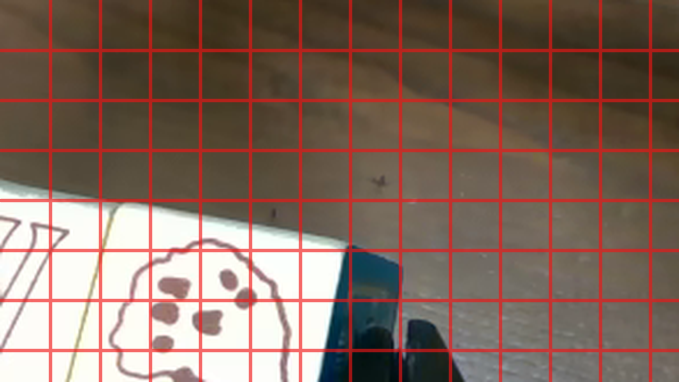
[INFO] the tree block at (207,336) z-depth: 8.9 cm
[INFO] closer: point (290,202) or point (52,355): Point (52,355)
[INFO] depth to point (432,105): 23.9 cm
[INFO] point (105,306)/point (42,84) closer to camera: Point (105,306)
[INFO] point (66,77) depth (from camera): 28.7 cm
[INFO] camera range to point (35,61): 29.3 cm
